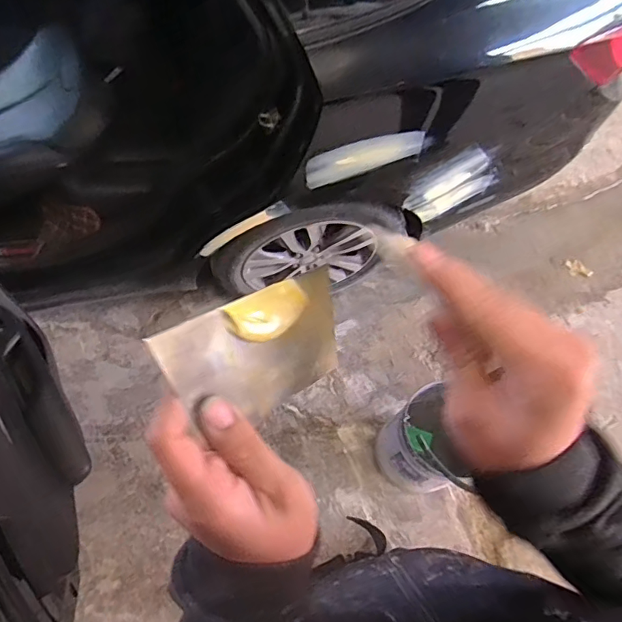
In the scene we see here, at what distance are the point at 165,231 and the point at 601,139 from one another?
190.2 centimetres

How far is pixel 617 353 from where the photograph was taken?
1.925m

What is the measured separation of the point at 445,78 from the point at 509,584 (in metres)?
1.771

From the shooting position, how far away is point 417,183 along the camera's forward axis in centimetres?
135.8

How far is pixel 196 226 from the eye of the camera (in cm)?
154.1

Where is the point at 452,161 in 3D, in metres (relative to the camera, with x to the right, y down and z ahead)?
(0.344, -0.370, 1.325)

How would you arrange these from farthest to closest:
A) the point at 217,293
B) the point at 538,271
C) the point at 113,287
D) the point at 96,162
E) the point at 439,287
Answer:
the point at 538,271 > the point at 217,293 > the point at 113,287 > the point at 96,162 > the point at 439,287

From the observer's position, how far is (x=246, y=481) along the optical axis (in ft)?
0.812

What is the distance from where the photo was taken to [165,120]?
54.48 inches

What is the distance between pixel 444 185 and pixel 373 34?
622 mm

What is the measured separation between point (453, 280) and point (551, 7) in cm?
138.0

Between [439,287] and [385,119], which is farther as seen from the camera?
[385,119]

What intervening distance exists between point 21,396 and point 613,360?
1934mm

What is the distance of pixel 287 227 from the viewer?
142.3 centimetres

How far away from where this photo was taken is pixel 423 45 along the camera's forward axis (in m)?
1.698

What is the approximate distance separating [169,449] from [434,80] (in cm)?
184.9

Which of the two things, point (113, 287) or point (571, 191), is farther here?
point (571, 191)

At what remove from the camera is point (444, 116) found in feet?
6.320

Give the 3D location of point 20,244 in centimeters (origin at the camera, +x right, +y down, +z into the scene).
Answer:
(-92.2, -21.0, 144.6)

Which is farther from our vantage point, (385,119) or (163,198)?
(385,119)

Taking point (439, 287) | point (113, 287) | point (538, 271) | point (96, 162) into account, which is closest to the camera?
point (439, 287)

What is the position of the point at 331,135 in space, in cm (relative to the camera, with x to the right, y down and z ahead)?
(5.9, -64.0, 188.0)

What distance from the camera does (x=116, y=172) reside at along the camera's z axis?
4.692 feet
